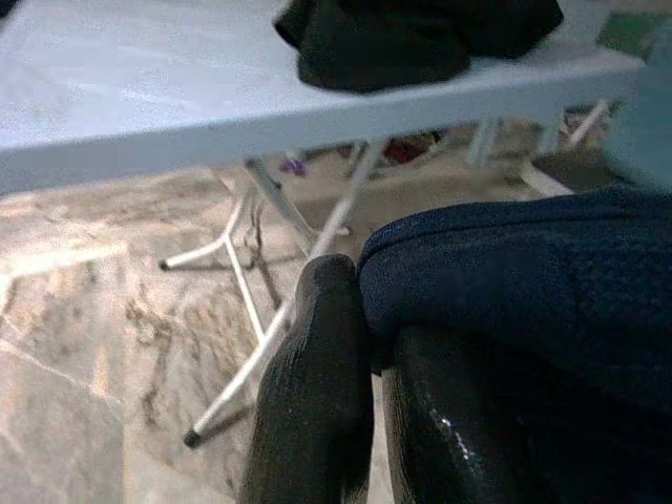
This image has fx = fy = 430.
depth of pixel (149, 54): 51.1cm
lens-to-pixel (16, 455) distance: 85.7cm
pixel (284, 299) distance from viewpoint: 120.3cm
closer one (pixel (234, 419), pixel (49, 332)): pixel (234, 419)
